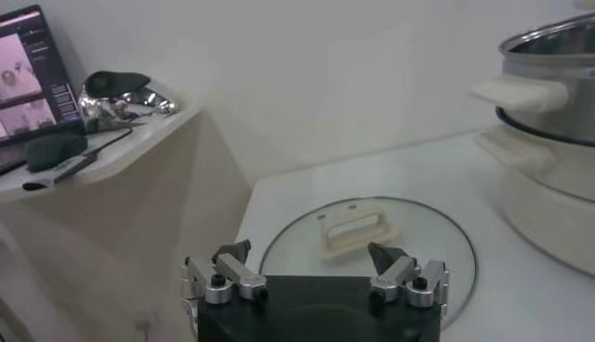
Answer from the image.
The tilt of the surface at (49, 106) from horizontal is 82°.
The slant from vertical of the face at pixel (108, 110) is 7°.
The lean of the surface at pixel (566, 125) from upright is 3°.
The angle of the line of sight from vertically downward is 65°.
